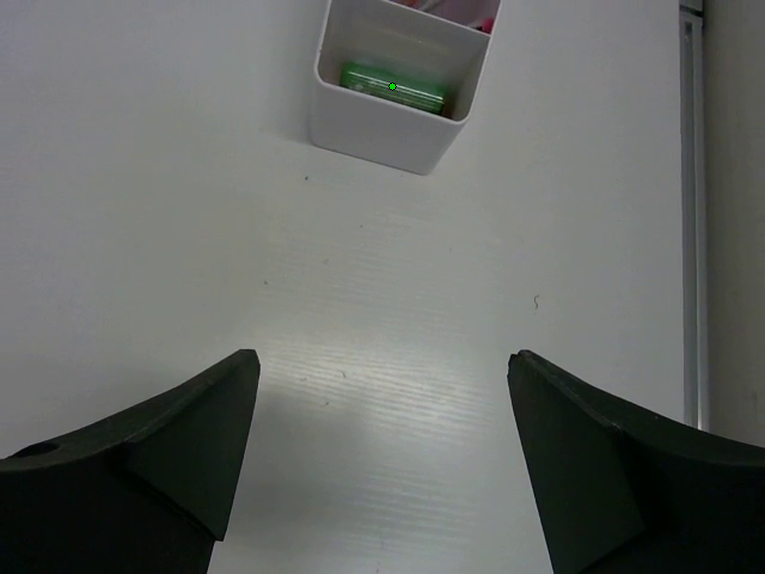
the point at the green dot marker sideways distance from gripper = 0.6 centimeters right
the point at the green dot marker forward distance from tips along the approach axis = 22.0 centimeters
